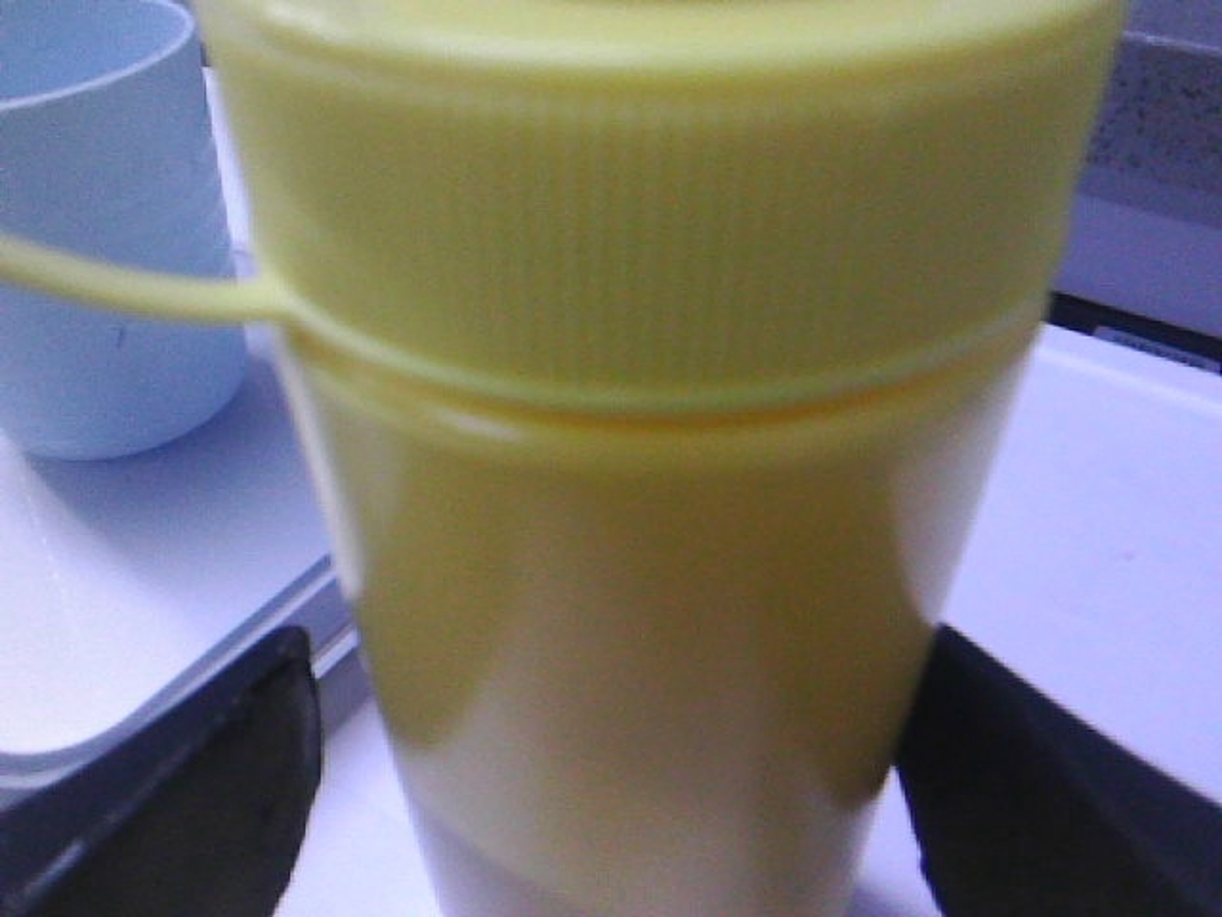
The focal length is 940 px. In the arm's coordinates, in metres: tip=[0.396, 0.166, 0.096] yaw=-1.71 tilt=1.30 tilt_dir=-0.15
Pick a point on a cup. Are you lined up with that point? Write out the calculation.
Cup: at (107, 157)
Going straight down, the gripper lands at: (629, 694)
Offset right in the image ≈ -0.092 m
Offset up in the image ≈ 0.091 m
Image right, in the arm's axes = (cos(yaw), sin(yaw)) = (cos(-1.71), sin(-1.71)) = (-0.139, -0.990)
Image up, in the arm's axes = (-sin(yaw), cos(yaw)) = (0.990, -0.139)
Move = offset right * image right + offset up * image up = -0.092 * (-0.139, -0.990) + 0.091 * (0.990, -0.139) = (0.103, 0.078) m
New position = tip + move = (0.396, 0.166) + (0.103, 0.078) = (0.499, 0.244) m
Distance to move = sqrt(0.103^2 + 0.078^2) = 0.129 m
Lined up (within 0.02 m)? 0.129 >= 0.02, so no
